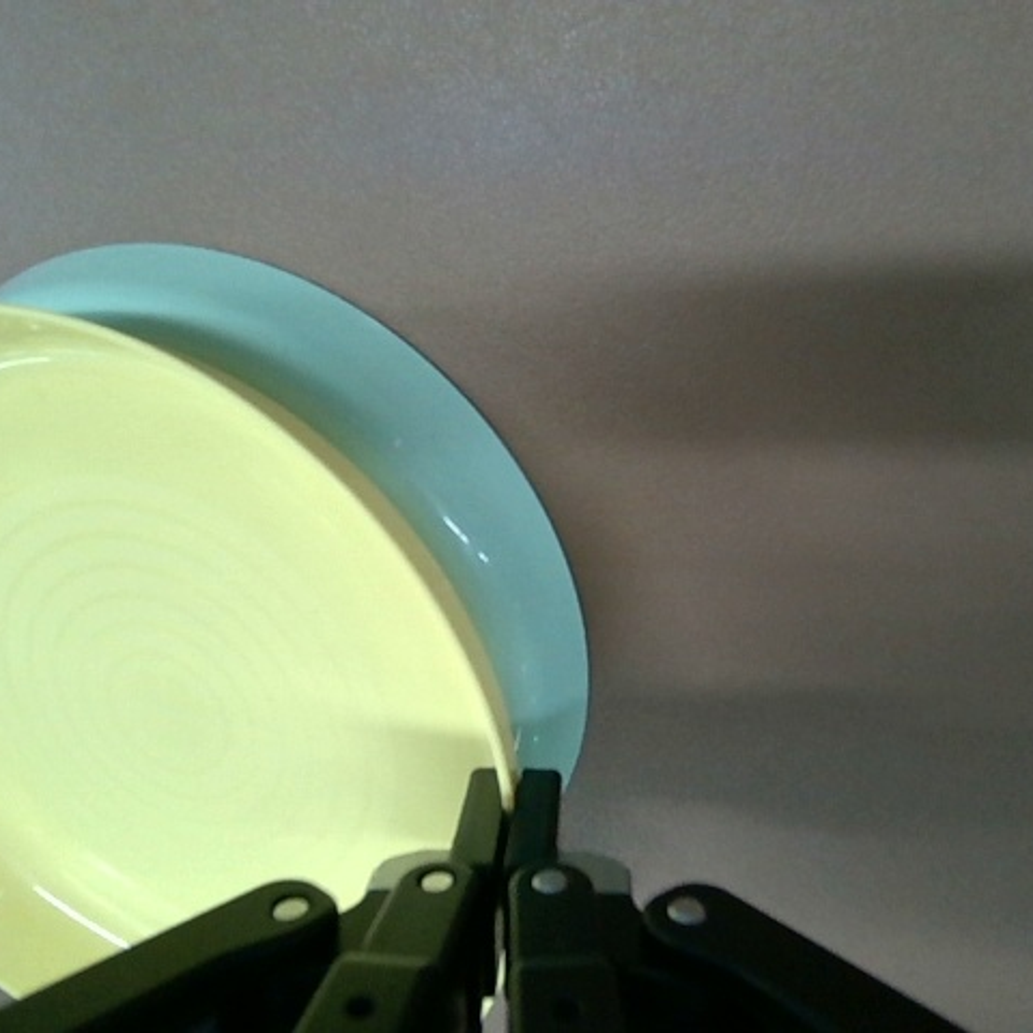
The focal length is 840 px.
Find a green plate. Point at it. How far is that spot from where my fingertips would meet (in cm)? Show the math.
Where the fingertips would meet: at (520, 823), depth ≈ 16.4 cm
Green plate: at (453, 506), depth ≈ 16.9 cm
Ahead = object depth − fingertip depth = 16.9 − 16.4 = 0.5 cm
Right of the fingertips ≈ -1.4 cm
Down from the fingertips ≈ -6.2 cm
Distance = √(ahead² + right² + down²) = √(0.5² + (-1.4)² + (-6.2)²) = 6.4 cm
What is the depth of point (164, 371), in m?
0.15
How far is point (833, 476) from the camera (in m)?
0.15
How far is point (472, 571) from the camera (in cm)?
17.2
